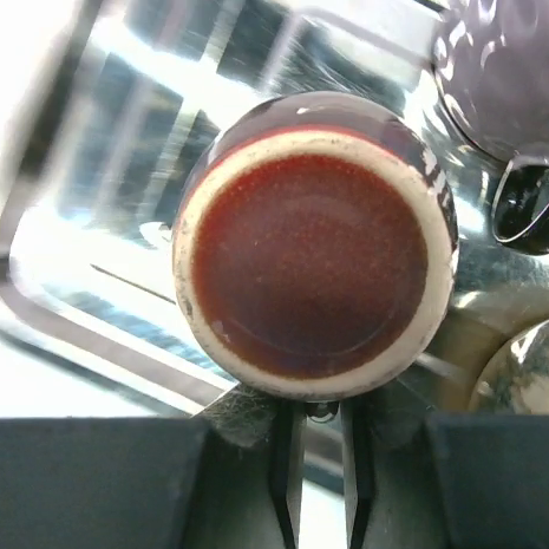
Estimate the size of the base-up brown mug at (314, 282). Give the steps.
True size ≈ 4.9 cm
Opposite edges: (314, 92), (314, 400)
Apparent size = 400 - 92 = 308 px
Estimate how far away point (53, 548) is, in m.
0.028
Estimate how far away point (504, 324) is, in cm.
19.2
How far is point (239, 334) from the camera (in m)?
0.072
